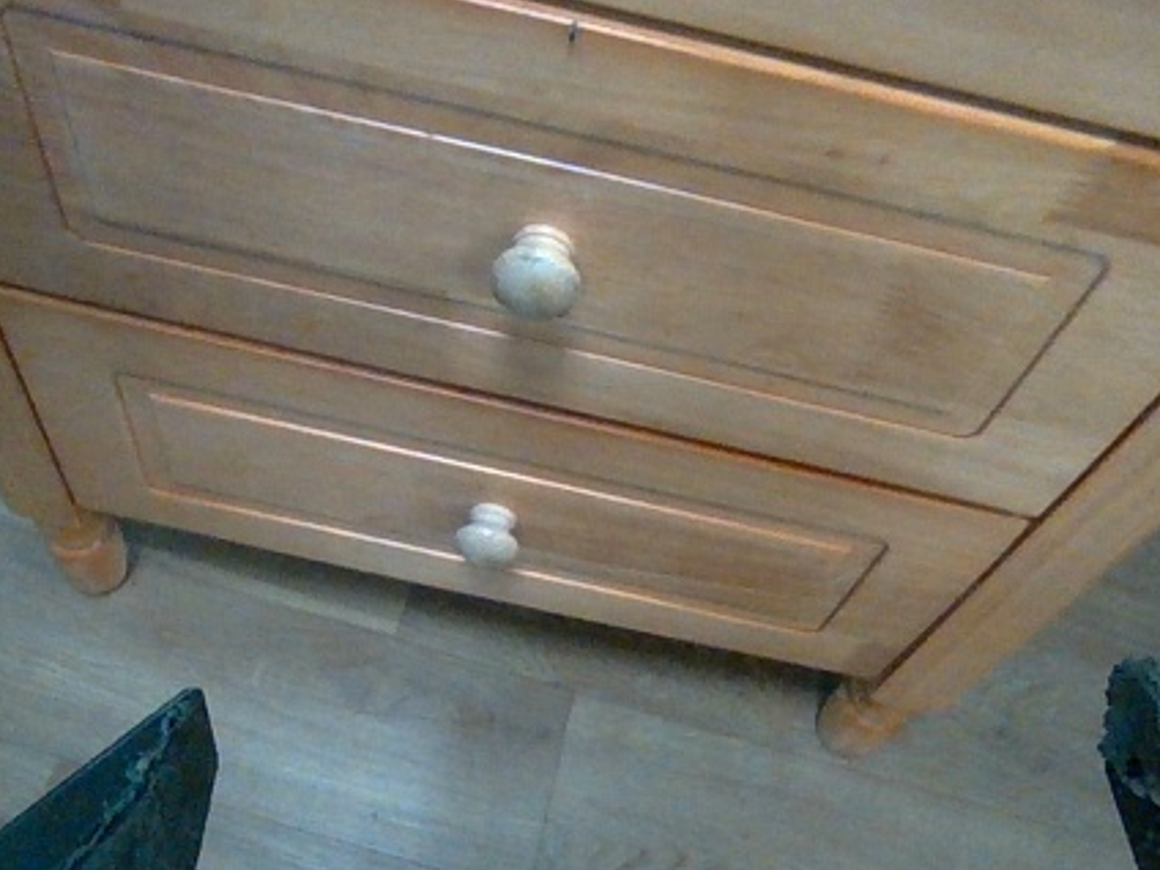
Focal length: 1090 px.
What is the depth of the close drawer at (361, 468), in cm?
42.5
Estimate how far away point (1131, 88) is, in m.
0.240
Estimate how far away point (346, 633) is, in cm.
58.7
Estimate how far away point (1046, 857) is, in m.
0.573
